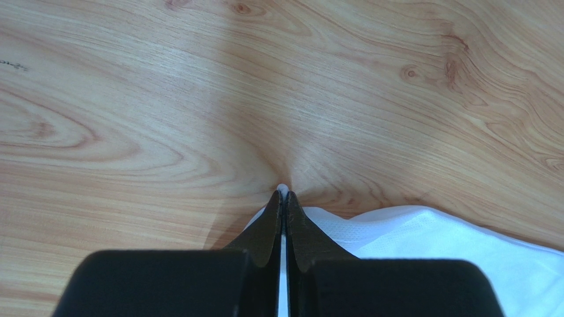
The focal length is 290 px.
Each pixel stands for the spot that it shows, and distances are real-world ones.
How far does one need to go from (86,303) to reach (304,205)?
0.13m

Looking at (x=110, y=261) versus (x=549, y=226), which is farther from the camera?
(x=549, y=226)

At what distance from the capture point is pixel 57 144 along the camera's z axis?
12.2 centimetres

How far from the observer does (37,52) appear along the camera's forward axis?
10.2cm

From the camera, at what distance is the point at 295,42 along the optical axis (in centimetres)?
11.2

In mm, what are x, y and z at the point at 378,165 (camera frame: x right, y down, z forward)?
(49, 2, 150)

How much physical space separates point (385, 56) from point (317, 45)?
0.098 feet

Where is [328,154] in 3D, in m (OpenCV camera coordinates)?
(0.021, -0.003, 0.143)

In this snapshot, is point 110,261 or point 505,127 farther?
point 505,127

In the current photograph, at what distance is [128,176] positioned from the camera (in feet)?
0.44

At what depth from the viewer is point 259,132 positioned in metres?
0.13

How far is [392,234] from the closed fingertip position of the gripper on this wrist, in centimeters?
7.5

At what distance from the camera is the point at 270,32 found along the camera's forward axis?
10.9 cm

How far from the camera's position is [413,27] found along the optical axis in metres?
0.11

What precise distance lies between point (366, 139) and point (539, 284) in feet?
0.74

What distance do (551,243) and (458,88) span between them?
0.558 ft

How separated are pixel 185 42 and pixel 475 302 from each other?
0.372ft

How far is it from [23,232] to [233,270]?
173 mm

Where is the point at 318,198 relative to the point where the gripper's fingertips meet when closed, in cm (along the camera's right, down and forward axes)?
(1.9, 0.2, 0.8)

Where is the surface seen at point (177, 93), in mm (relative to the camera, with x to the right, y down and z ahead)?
(-44, -28, 117)

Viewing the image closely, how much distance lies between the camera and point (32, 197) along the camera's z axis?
0.13 metres

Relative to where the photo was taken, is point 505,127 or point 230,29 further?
point 505,127

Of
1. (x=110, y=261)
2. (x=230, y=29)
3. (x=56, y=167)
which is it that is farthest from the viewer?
(x=56, y=167)

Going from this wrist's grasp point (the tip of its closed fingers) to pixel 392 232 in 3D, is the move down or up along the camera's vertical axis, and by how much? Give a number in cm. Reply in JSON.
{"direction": "down", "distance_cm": 2.4}

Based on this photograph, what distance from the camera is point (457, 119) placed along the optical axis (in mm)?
141

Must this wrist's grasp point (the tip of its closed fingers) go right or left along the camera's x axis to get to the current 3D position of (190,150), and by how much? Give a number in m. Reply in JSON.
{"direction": "left", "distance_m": 0.043}

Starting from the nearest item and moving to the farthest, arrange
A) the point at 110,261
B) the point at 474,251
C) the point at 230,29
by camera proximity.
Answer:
the point at 110,261, the point at 230,29, the point at 474,251
